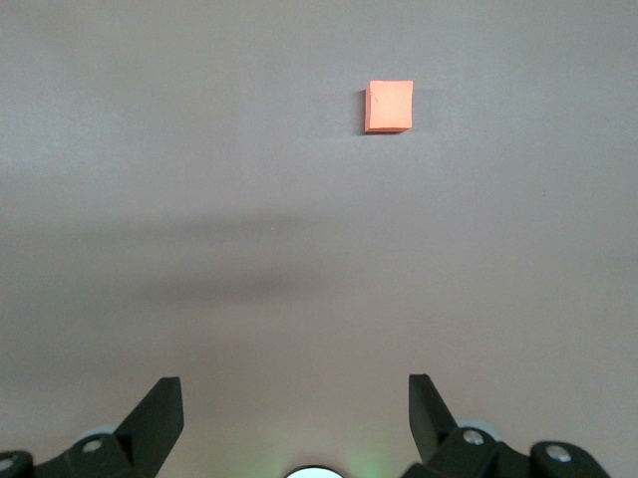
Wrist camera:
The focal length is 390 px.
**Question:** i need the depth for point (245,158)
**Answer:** Around 0.596 m.

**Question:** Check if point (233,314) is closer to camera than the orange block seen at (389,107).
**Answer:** No.

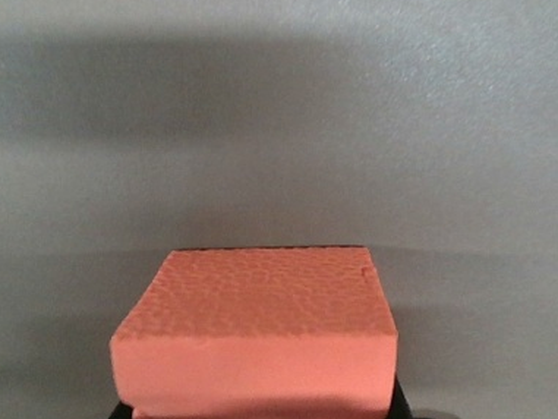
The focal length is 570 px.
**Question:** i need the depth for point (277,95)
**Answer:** Around 0.156 m.

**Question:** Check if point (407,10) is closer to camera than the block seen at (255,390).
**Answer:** No.

